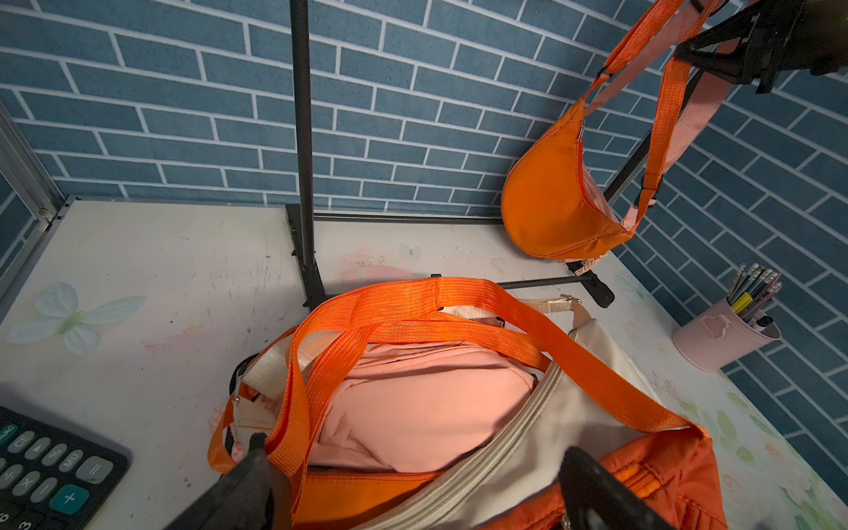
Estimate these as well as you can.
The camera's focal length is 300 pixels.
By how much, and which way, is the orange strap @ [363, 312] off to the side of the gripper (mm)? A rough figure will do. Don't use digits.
forty-eight millimetres left
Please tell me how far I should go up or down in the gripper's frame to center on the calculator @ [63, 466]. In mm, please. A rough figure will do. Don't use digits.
one hundred sixty-one millimetres down
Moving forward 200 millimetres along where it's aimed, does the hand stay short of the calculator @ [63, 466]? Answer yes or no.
no
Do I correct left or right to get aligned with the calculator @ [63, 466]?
left
